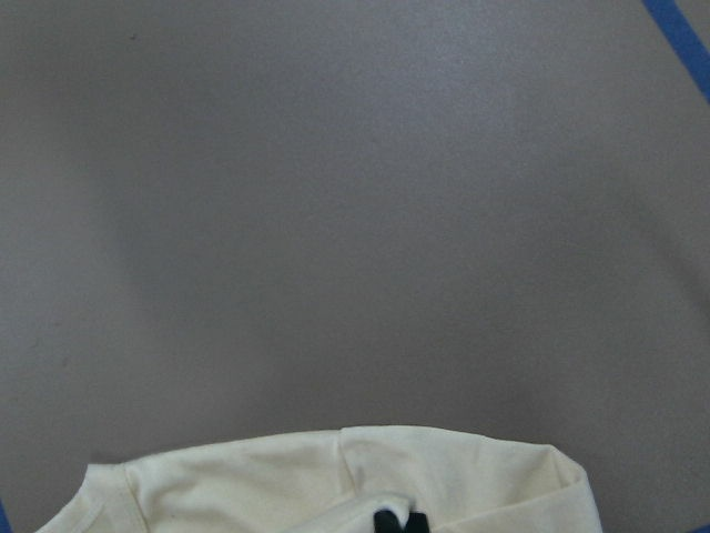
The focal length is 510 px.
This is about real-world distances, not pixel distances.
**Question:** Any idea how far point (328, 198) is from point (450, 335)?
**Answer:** 8.4 centimetres.

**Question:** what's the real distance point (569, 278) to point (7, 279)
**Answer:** 29.1 centimetres.

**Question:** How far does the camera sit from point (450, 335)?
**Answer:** 22.1 centimetres.

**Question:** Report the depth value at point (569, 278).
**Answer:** 21.1 centimetres.

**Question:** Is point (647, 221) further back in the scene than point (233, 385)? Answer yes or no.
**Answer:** No.

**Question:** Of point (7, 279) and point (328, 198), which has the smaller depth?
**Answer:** Point (328, 198).

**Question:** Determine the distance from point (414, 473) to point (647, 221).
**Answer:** 14.0 centimetres.

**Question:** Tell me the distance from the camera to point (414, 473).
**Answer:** 21.5 centimetres.

